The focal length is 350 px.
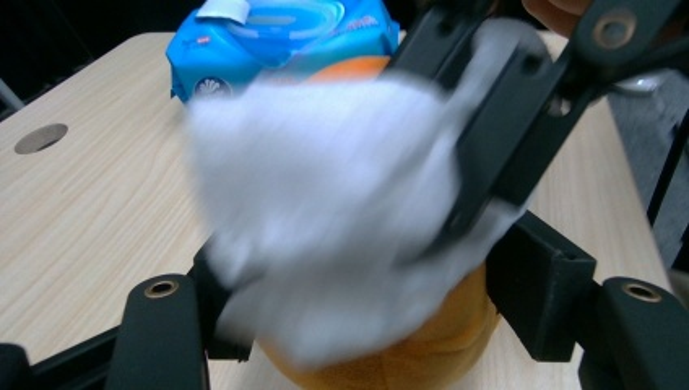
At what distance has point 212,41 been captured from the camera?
0.30 meters

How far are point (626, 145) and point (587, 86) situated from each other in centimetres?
138.0

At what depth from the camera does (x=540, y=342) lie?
0.08 metres

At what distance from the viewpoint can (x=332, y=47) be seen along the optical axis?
0.28 metres

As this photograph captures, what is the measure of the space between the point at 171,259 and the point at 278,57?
0.579ft

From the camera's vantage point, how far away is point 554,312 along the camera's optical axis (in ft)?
0.27

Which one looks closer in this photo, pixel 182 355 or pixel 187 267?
pixel 182 355

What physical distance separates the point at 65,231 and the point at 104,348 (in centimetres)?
24.0

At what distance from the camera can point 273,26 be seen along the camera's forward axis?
31.0 cm

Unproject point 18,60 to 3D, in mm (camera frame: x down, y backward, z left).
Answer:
(-544, -1418, 1317)

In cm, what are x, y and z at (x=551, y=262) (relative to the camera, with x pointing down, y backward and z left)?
(1.5, -8.0, -4.7)

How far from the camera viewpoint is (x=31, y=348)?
200mm

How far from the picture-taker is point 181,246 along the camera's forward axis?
237 millimetres

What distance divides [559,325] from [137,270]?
23.6cm

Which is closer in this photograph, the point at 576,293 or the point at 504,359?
the point at 576,293

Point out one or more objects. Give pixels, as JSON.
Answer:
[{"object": "smooth orange bowl", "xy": [389, 358]}]

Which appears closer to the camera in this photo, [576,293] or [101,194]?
[576,293]

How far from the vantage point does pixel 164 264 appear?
0.751 ft
